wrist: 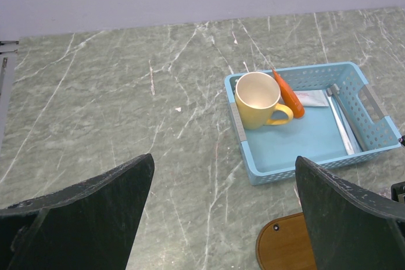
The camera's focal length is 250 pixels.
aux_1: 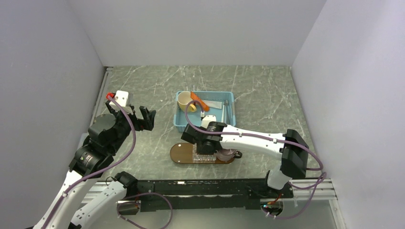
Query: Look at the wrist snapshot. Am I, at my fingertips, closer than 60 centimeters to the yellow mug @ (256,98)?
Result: yes
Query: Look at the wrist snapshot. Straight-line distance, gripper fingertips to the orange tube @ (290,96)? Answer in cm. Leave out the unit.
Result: 34
